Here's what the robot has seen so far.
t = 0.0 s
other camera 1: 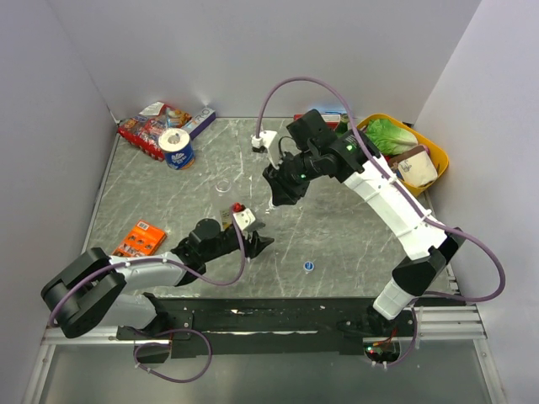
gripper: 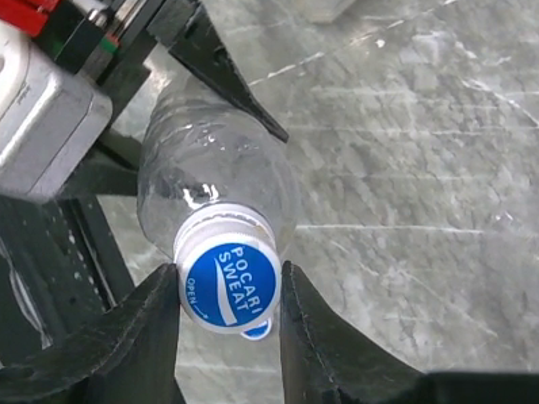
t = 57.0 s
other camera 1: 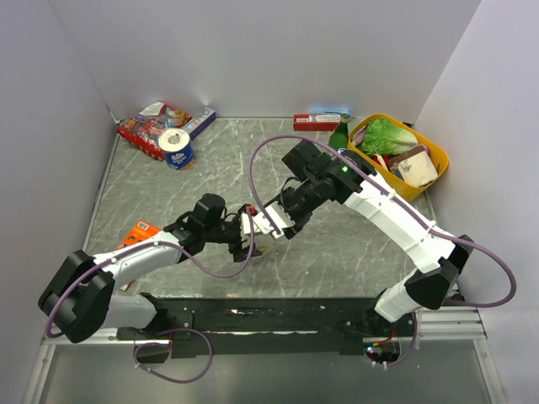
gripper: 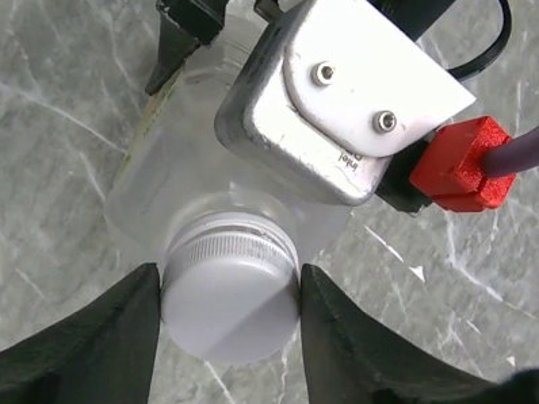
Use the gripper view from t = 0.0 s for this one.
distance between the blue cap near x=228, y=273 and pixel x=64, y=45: 0.08m
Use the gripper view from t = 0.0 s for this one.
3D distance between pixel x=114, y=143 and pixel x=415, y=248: 0.26m
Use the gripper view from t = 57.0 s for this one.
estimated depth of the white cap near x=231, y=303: 0.14m
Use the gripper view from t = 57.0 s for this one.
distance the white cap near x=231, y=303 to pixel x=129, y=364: 0.04m
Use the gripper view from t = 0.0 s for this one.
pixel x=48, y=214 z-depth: 0.44m
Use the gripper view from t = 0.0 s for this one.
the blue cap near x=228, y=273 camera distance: 0.14m
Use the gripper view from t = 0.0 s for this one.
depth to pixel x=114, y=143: 0.25m
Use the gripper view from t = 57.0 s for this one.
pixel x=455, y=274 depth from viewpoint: 0.53m
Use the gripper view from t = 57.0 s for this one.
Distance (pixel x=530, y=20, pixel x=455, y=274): 0.24m
